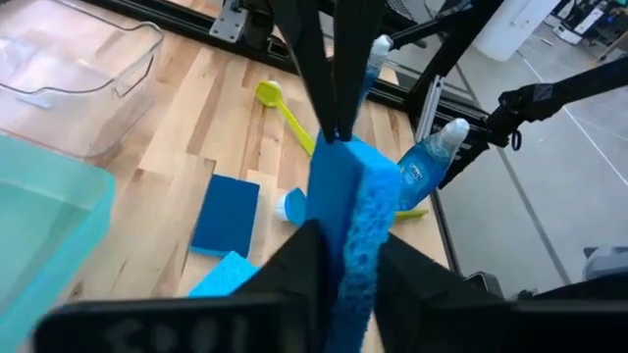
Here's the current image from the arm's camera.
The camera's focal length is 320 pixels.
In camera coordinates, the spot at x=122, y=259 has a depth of 31.8 cm.
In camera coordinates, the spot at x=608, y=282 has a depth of 62.2 cm.
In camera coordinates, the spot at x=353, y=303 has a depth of 8.9 cm.
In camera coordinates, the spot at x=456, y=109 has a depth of 74.8 cm.
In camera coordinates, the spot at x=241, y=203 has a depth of 39.7 cm.
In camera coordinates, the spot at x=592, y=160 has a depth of 304.0 cm.
